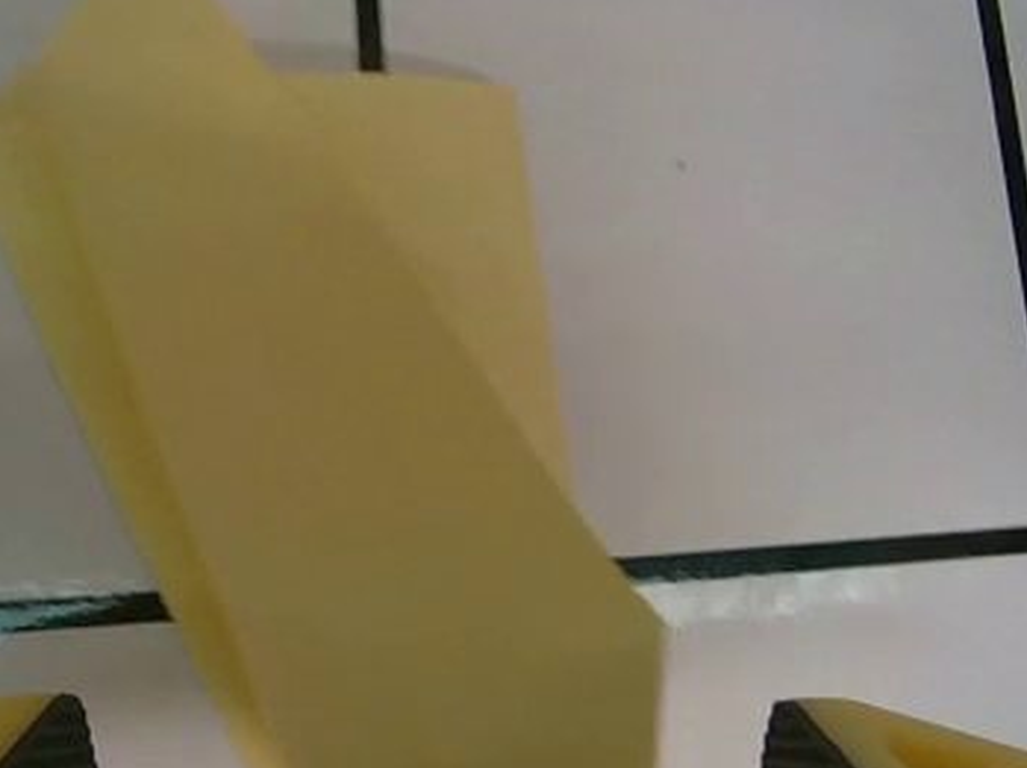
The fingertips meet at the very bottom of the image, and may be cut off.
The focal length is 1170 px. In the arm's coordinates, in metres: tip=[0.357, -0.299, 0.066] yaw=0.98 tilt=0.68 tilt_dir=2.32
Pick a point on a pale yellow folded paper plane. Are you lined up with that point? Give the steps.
Pale yellow folded paper plane: at (331, 501)
Where the gripper would land if lowered straight down: (344, 680)
Offset right in the picture ≈ -0.003 m
Offset up in the picture ≈ 0.022 m
Picture right, in the arm's axes = (cos(yaw), sin(yaw)) = (cos(0.98), sin(0.98)) = (0.557, 0.830)
Picture up, in the arm's axes = (-sin(yaw), cos(yaw)) = (-0.830, 0.557)
Move = offset right · picture right + offset up · picture up = -0.003 · (0.557, 0.830) + 0.022 · (-0.830, 0.557) = (-0.020, 0.010) m
New position = tip + move = (0.357, -0.299) + (-0.020, 0.010) = (0.337, -0.289) m
Length of the move = √((-0.020)² + 0.010²) = 0.022 m
Lined up (within 0.02 m)? 0.022 ≥ 0.02, so no
